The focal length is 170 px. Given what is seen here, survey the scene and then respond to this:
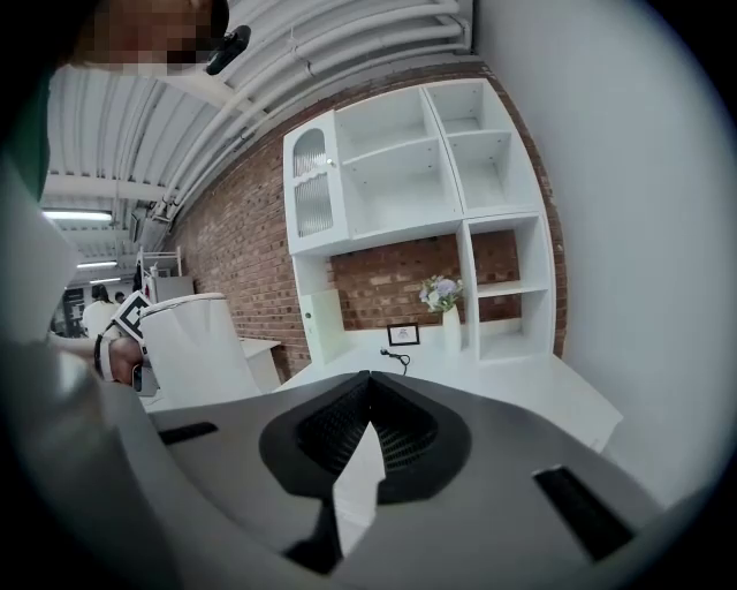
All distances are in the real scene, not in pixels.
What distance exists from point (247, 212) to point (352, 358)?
1.524m

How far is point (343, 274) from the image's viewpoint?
103.6 centimetres

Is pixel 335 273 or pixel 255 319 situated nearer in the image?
pixel 335 273

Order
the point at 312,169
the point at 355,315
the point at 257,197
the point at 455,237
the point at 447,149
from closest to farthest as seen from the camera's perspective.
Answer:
the point at 447,149
the point at 312,169
the point at 455,237
the point at 355,315
the point at 257,197

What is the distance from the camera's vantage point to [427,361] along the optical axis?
26.01 inches

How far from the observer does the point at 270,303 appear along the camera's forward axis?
50.56 inches

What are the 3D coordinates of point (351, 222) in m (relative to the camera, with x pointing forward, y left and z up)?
(0.667, 0.075, 0.261)

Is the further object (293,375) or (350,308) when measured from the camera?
(293,375)

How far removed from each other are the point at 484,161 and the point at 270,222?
144.9 cm

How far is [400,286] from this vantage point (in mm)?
935

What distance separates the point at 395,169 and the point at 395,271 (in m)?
0.507

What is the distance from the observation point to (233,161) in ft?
4.449

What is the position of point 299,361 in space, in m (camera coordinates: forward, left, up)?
(1.247, 0.551, -0.568)

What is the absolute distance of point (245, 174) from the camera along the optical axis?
4.206 feet

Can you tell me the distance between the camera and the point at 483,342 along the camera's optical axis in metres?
0.673

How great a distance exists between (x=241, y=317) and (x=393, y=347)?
1.493m

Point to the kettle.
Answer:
[202,346]

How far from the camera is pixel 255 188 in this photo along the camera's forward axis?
1241 mm
